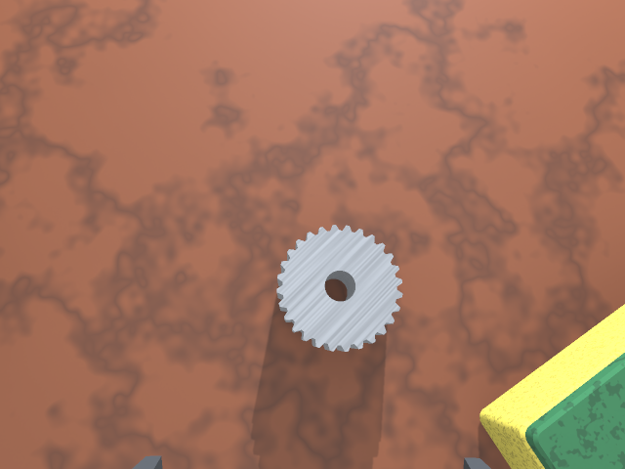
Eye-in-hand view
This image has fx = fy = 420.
If I'm looking through this camera, how far away is pixel <160, 7>?

193mm.

Work out which of pixel <240, 439> and pixel <561, 456> is closer to the camera.

Pixel <561, 456>.

ok so the gear at <357, 277> and pixel <488, 165>, which one is further away from the camera in this shot

Pixel <488, 165>.

Pixel <346, 406> is how far from the camera?

155mm.

